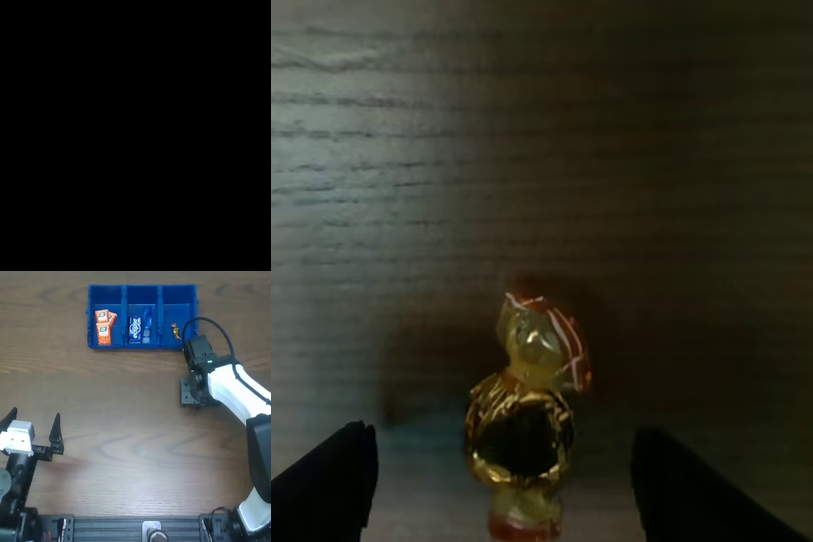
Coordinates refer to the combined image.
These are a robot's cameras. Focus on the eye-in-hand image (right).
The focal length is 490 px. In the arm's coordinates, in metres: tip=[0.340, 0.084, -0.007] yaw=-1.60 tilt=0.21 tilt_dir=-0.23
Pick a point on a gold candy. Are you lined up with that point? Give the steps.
Gold candy: at (521, 430)
Spot straight below the gripper: (512, 427)
Offset right in the picture ≈ 0.001 m
Offset up in the picture ≈ 0.007 m
Picture right, in the arm's axes = (cos(yaw), sin(yaw)) = (cos(-1.60), sin(-1.60)) = (-0.029, -1.000)
Picture up, in the arm's axes = (-sin(yaw), cos(yaw)) = (1.000, -0.029)
Move = offset right × picture right + offset up × picture up = 0.001 × (-0.029, -1.000) + 0.007 × (1.000, -0.029) = (0.007, -0.001) m
Target = tip + move = (0.340, 0.084) + (0.007, -0.001) = (0.347, 0.083) m
Distance to move = √(0.007² + (-0.001)²) = 0.007 m
Lined up (within 0.02 m)? 0.007 < 0.02, so yes
